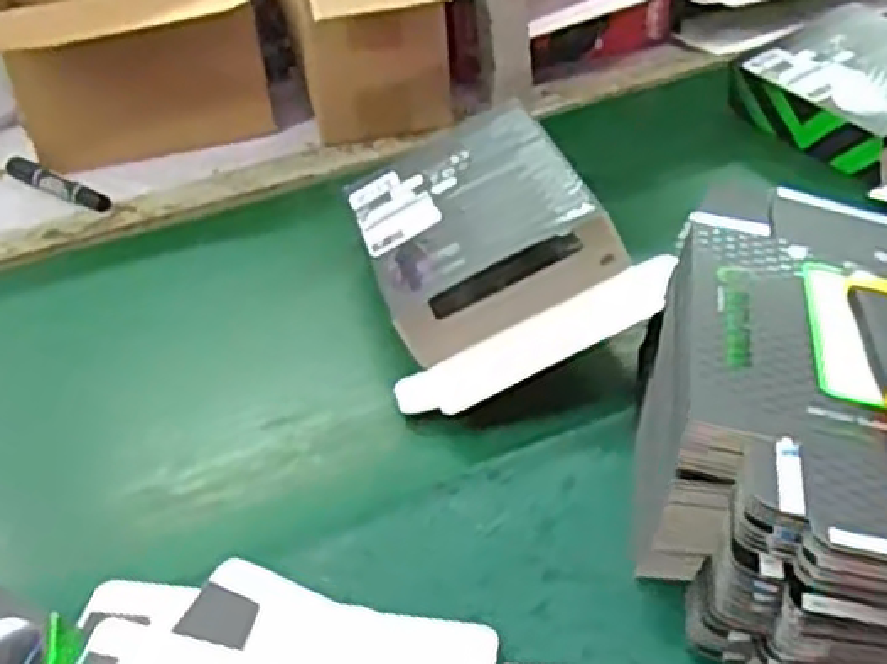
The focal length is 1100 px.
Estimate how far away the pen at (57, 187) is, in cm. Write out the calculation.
Edge pixels: (5, 162), (110, 210)
Actual span across the view ≈ 10.7 cm
Span in the image = √((110 − 5)² + (210 − 162)²) = 115 px
Distance from the camera = focal length × actual span / span in the image = 1100 × 10.7 / 115 = 102.3 cm
